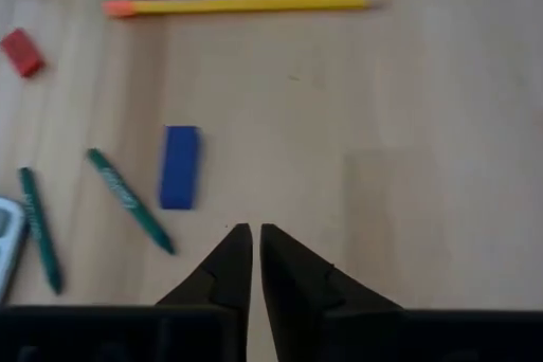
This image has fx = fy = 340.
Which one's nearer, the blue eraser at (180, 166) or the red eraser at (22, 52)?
The blue eraser.
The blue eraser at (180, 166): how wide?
~2.2 centimeters.
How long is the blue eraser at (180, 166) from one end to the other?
~5.0 centimeters.
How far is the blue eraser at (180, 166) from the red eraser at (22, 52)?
~16.4 centimeters.
